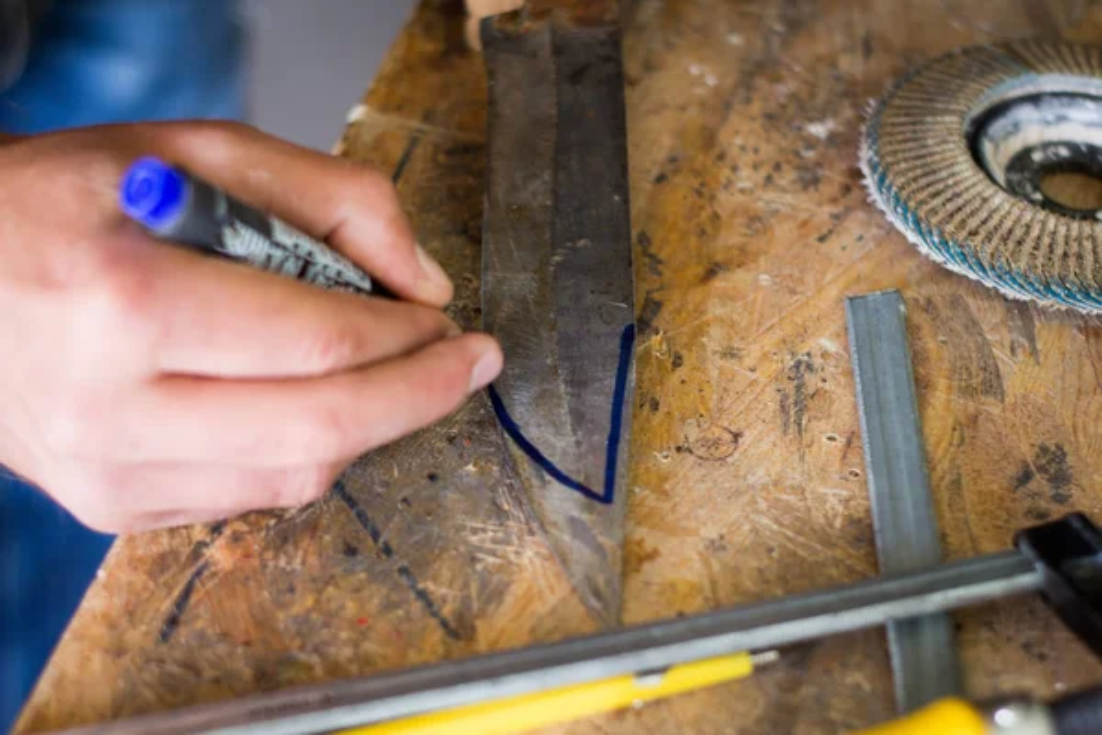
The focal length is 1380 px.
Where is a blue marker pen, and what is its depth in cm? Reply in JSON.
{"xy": [230, 226], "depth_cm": 31.0}
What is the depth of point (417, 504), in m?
0.359
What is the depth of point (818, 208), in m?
0.430
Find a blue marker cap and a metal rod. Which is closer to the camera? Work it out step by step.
Blue marker cap: at (153, 193), depth ≈ 29.6 cm
Metal rod: at (900, 493), depth ≈ 36.0 cm
Depths: 29.6 < 36.0
Closer to the camera: blue marker cap
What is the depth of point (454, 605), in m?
0.344
